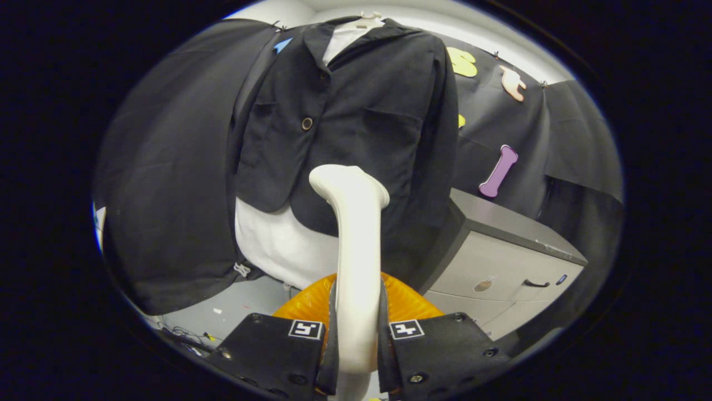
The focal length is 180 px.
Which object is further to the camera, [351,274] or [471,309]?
[471,309]

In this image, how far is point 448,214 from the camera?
0.290 metres

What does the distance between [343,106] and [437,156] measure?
0.193 m

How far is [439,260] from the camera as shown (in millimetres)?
264

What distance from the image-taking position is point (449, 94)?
26.3cm

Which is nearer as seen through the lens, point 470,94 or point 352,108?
point 352,108

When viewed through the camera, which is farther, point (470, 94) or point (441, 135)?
point (470, 94)

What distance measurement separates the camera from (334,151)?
275mm

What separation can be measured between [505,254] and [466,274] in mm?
80

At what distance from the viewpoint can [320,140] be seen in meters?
0.272

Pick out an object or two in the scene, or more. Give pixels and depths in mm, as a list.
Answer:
- white mannequin torso [284, 245]: 312 mm
- grey drawer cabinet [500, 267]: 222 mm
- pale floor [244, 306]: 867 mm

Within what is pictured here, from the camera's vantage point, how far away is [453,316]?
0.063 m

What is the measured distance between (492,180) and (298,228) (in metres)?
0.834

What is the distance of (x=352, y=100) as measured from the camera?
0.818 feet

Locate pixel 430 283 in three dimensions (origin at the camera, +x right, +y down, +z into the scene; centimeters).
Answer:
(12.4, 16.5, 27.3)

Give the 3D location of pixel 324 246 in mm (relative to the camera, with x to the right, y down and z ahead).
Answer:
(-66, 88, 308)

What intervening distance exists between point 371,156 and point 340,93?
14.3 centimetres

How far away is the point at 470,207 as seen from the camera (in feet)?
0.960
